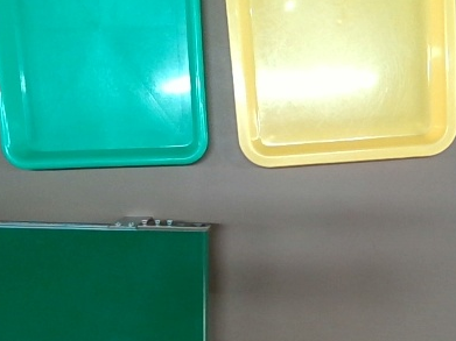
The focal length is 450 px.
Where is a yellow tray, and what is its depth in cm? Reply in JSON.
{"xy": [341, 7], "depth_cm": 54.4}
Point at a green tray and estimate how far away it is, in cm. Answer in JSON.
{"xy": [92, 2], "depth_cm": 54.4}
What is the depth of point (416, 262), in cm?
59.1
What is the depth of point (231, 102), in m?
0.561
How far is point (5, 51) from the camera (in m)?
0.542
